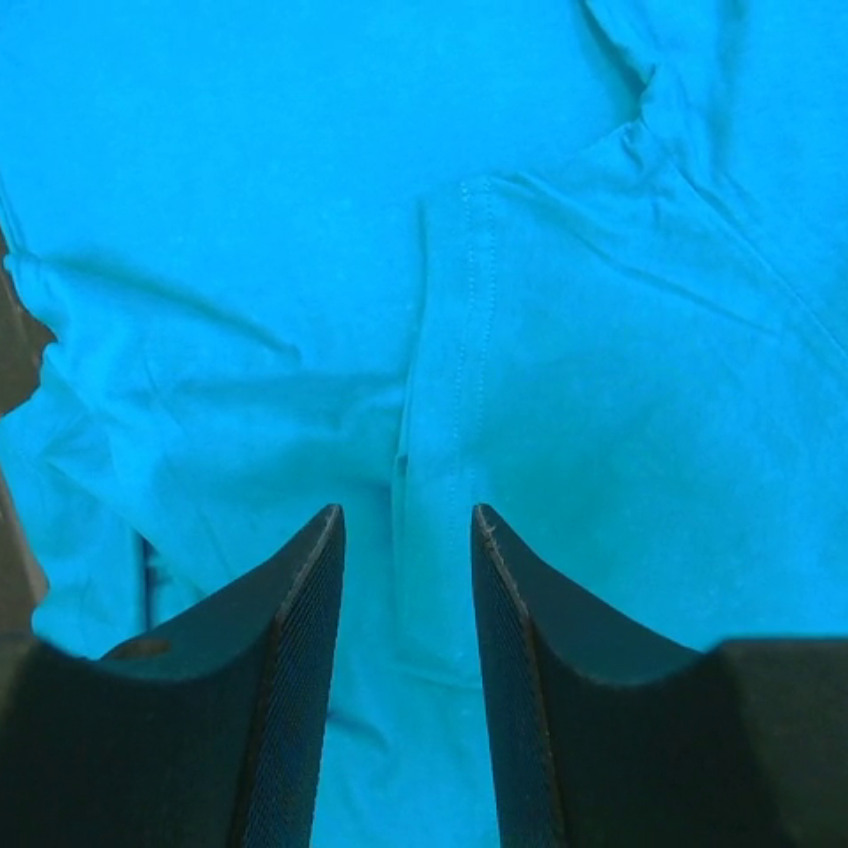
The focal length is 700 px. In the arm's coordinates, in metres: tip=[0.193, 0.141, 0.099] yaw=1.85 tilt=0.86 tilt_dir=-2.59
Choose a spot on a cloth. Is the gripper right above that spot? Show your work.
Cloth: at (613, 272)
Going straight down, the gripper lands at: (477, 481)
Offset right in the picture ≈ 0.040 m
Offset up in the picture ≈ 0.063 m
Picture right, in the arm's axes = (cos(yaw), sin(yaw)) = (cos(1.85), sin(1.85)) = (-0.276, 0.961)
Picture up, in the arm's axes = (-sin(yaw), cos(yaw)) = (-0.961, -0.276)
Move = offset right × picture right + offset up × picture up = 0.040 × (-0.276, 0.961) + 0.063 × (-0.961, -0.276) = (-0.072, 0.021) m
New position = tip + move = (0.193, 0.141) + (-0.072, 0.021) = (0.121, 0.162) m
Distance to move = √((-0.072)² + 0.021²) = 0.075 m
Lined up (within 0.02 m)? 0.075 ≥ 0.02, so no
